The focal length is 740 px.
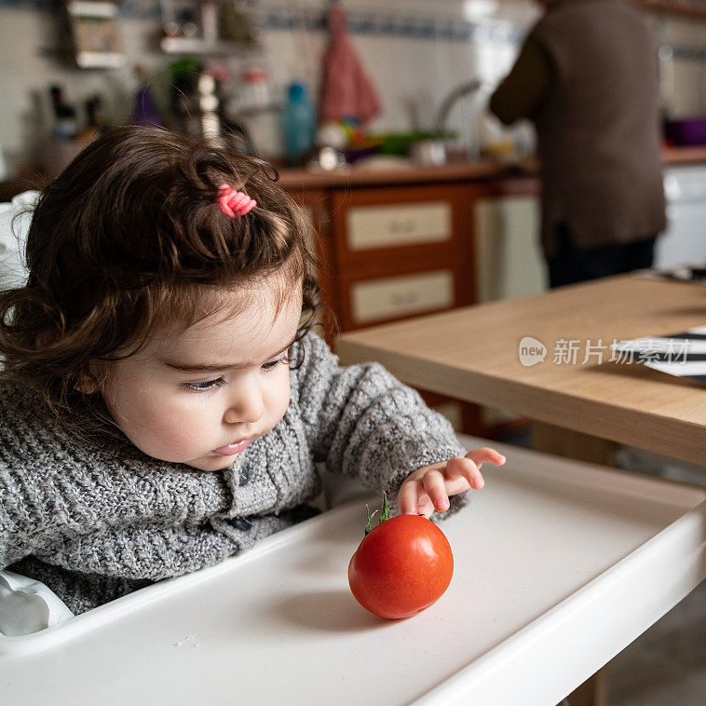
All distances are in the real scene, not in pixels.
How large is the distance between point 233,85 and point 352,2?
2.18 feet

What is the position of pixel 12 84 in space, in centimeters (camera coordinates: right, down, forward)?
(-106, -84, 231)

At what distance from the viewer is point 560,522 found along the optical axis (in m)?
0.63

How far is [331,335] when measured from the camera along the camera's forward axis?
95 cm

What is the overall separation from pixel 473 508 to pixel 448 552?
0.50 feet

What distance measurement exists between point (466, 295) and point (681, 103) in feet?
8.54

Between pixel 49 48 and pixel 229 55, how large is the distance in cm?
62

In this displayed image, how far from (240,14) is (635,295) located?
2049 millimetres

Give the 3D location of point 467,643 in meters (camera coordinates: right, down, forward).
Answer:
(0.07, 0.19, 0.48)

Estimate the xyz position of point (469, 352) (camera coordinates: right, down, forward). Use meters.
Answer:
(0.13, 0.00, 0.82)

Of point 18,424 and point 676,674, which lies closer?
point 18,424

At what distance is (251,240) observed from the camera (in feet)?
1.92

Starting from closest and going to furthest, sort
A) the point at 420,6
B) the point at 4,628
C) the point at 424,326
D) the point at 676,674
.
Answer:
the point at 4,628
the point at 424,326
the point at 676,674
the point at 420,6

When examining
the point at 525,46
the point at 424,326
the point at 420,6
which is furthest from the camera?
the point at 420,6

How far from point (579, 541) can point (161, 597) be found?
1.10 feet

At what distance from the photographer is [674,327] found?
887 millimetres

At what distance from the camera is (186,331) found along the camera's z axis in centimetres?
57

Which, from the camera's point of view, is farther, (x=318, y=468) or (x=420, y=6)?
(x=420, y=6)

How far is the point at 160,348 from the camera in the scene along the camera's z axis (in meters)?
0.58

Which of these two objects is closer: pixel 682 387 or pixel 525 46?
pixel 682 387

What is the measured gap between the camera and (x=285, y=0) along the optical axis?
9.12ft

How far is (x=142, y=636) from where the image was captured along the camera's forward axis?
1.74 feet

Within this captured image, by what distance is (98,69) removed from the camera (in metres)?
2.41
